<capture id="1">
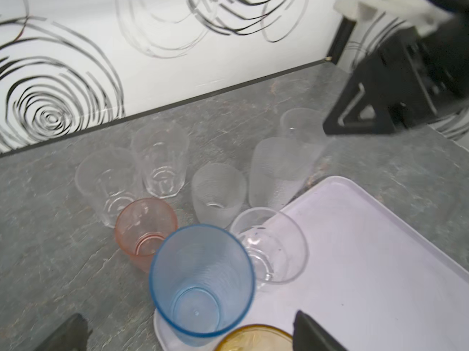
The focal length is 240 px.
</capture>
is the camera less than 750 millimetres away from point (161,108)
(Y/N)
Y.
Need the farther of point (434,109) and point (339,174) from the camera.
Point (339,174) is the farther one.
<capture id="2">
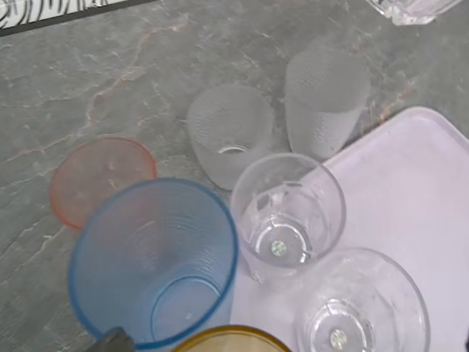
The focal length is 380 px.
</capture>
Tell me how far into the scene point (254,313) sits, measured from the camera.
Somewhere near 333 millimetres.
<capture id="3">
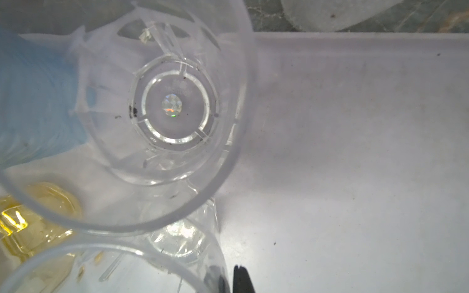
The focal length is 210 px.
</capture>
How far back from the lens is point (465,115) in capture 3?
Depth: 155 millimetres.
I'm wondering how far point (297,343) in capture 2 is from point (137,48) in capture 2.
It's about 362 millimetres.
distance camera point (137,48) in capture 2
It's 486 millimetres away.
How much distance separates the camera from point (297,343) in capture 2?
About 321 millimetres.
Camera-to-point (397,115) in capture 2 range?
Maybe 426 millimetres.
